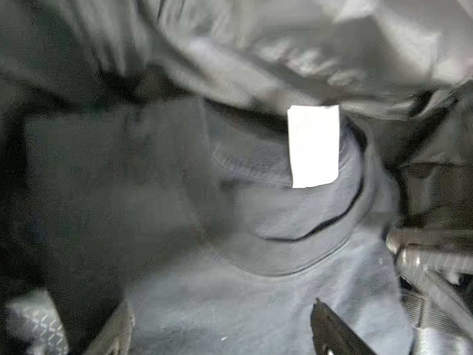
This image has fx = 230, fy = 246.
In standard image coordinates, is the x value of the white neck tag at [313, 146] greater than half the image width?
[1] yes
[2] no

1

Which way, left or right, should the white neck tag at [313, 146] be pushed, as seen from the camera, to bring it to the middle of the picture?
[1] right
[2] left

2

